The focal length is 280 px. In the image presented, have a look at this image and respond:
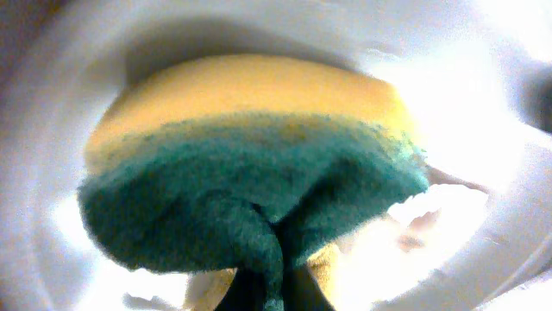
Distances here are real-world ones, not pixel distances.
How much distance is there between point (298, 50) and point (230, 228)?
52mm

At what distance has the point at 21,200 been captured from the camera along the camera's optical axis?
0.079 meters

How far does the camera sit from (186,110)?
6.5cm

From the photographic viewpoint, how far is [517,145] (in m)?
0.117

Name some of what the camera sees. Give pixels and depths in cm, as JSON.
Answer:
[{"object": "white plate", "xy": [483, 104], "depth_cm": 10.1}]

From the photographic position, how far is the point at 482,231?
14.7 centimetres

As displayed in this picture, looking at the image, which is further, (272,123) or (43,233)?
(43,233)

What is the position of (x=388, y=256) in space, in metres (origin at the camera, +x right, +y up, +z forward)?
(0.055, -0.049, 0.137)

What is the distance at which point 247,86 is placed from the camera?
0.067 metres

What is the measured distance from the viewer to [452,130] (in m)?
0.105

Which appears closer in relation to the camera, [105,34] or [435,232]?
[105,34]

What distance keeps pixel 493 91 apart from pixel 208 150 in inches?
4.01

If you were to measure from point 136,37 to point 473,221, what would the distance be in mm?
164

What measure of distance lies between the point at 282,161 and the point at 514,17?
0.285ft

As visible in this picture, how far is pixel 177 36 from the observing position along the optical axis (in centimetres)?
6.7

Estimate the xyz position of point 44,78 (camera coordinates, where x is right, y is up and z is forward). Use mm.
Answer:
(-56, 19, 67)

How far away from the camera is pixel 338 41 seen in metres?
0.075
